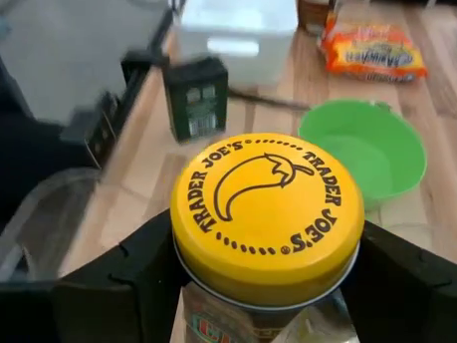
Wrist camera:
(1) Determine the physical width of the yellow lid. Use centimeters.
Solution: 4.5 cm
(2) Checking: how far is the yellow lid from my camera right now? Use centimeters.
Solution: 7.6 cm
